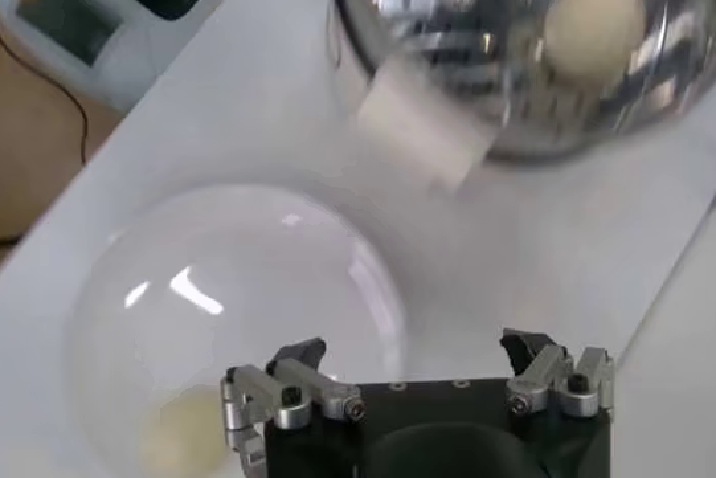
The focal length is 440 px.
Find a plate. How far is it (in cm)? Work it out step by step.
Position in the image: (238, 274)
Edges: (66, 372), (377, 254)
Size in pixels = √((377 − 66)² + (372 − 254)²) = 333 px
True size ≈ 30.9 cm
Distance = focal length × true size ÷ size in pixels = 440 × 30.9 ÷ 333 = 40.8 cm
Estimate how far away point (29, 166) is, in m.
1.037
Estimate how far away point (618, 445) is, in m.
0.533
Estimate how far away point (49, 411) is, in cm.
39.7
